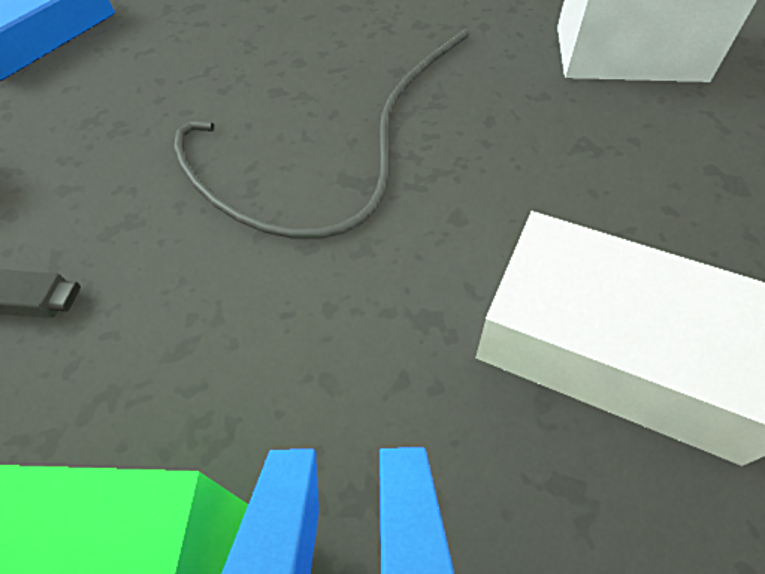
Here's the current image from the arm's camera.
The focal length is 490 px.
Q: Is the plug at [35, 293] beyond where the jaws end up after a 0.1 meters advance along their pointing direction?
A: No
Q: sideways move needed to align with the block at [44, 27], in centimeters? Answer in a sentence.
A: The left-right offset of the block at [44, 27] with respect to the end effector is 17.8 centimeters left.
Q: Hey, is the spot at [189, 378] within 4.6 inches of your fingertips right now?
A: Yes
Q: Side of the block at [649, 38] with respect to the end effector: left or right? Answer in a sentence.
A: With respect to the fingers, the block at [649, 38] is located on the right.
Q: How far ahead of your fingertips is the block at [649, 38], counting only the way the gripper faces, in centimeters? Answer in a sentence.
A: For the fingertips to be even with the block at [649, 38], the arm must advance 16.6 centimeters.
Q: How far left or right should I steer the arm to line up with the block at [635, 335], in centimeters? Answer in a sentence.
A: I need to move sideways to line up with the block at [635, 335], and the move is 7.9 centimeters right.
